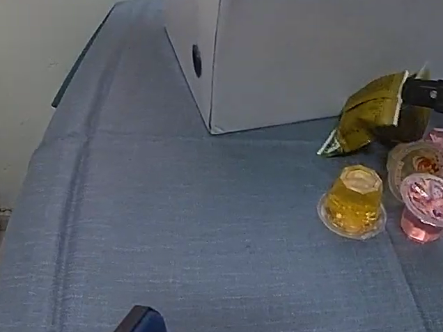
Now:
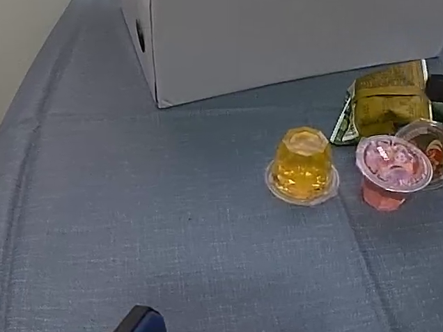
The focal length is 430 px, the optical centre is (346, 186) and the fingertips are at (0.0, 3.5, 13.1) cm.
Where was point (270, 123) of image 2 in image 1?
[320, 158]
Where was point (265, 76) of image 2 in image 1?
[314, 110]
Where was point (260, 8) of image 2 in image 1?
[318, 46]
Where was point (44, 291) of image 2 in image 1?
[102, 308]
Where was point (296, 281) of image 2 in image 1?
[350, 309]
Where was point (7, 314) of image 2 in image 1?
[61, 329]
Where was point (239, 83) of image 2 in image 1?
[290, 116]
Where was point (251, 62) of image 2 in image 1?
[303, 97]
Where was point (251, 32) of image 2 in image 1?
[307, 68]
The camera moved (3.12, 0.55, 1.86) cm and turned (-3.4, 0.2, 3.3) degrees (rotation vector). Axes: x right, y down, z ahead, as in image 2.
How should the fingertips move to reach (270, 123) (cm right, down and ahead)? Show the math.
In image 1: (320, 158)
Lens distortion: small
With the camera's turn undone = (320, 158) rotated by (3.4, -0.2, -3.3) degrees = (316, 134)
Parallax in x = 316 - 270 = 46 px
Pixels from centre = 316 - 346 = -30 px
Depth = (focal length * move right - pixels from centre * move ahead) / parallax = (430 * 3.12 - (-30) * 1.86) / 46 = (1341.6 - (-55.8)) / 46 = 1397.4 / 46 = 30.4 cm
Right of the camera = (x - centre x) * depth / focal length = (270 - 346) * 30.4 / 430 = -5.4 cm
Down from the camera = (y - centre y) * depth / focal length = (123 - 186) * 30.4 / 430 = -4.5 cm
From the fingertips = (right, down, depth) - fingertips = (-5.4, -4.5, 30.4) - (0.0, 3.5, 13.1) = (-5.4, -8.0, 17.3) cm
Between the fingers? no
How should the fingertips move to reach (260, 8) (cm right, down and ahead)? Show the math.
In image 1: (318, 46)
Lens distortion: too large to triangulate
Depth by eye: about 27.5 cm
Right of the camera: about -6.0 cm
Down from the camera: about -12.3 cm
From the fingertips = (right, down, depth) - fingertips = (-6.0, -12.3, 27.5) - (0.0, 3.5, 13.1) = (-6.0, -15.8, 14.4) cm
Between the fingers? no
